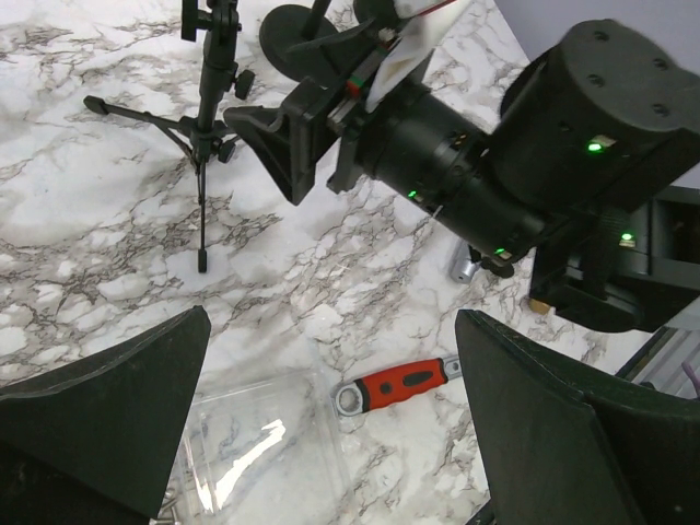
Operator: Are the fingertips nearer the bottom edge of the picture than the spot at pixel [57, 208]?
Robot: Yes.
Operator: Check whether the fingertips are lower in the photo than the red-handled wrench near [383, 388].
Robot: No.
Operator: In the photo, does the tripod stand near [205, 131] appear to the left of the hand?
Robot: Yes.
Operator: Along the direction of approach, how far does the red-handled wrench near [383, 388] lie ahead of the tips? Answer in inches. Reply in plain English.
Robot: To be level with the red-handled wrench near [383, 388], the gripper must still advance 4.1 in.
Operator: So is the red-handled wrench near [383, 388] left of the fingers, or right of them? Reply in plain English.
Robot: Relative to the end effector, the red-handled wrench near [383, 388] falls on the right.
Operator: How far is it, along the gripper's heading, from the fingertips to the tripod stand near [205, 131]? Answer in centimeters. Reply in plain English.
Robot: The axial distance from the jaws to the tripod stand near [205, 131] is 24.9 cm.
